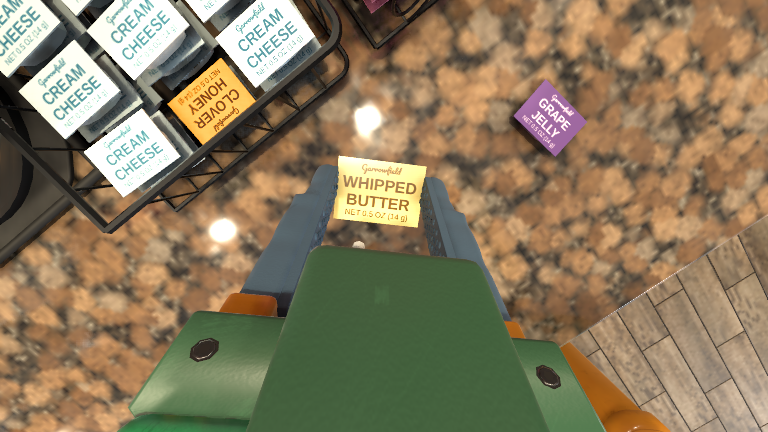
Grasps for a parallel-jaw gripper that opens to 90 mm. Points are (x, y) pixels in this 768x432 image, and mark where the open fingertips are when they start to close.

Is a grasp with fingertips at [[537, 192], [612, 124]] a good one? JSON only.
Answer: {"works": false, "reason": "misses"}

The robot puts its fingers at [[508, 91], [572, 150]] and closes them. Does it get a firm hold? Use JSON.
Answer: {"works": true}

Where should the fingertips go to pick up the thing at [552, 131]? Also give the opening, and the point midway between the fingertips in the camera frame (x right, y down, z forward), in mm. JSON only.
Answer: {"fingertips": [[517, 147], [566, 92]], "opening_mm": 59, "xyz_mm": [134, -81, 246]}

